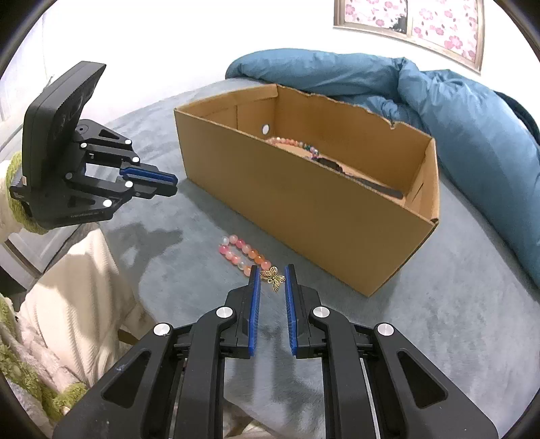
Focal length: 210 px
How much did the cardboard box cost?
I can't tell the box's cost from this photo.
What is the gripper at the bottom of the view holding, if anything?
It appears to have a small gold ornament between its blue-edged fingertips.
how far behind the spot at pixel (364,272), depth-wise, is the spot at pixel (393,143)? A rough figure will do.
104 millimetres.
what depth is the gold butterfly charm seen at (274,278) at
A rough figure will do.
183 millimetres.
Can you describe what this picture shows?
An open cardboard box and a few small items, including a loop of pink and orange beads, sit on a grey fabric surface with bunched blue fabric behind, while black gripper fingers reach in from the bottom and another black gripper device is at the left.
